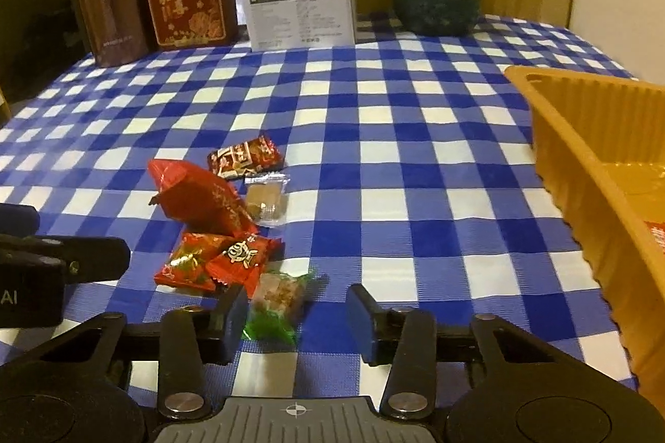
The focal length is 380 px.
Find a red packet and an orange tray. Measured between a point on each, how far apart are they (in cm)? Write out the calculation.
Red packet: at (193, 196), depth ≈ 20.3 cm
Orange tray: at (617, 146), depth ≈ 21.9 cm
Offset across the image ≈ 31.4 cm
Depth offset = 21.9 - 20.3 = 1.6 cm
Straight-line distance = √(offset across the image² + depth offset²) = √(31.4² + 1.6²) = 31.4 cm
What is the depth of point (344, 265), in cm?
19.6
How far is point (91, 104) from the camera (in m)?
0.398
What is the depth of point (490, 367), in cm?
6.3
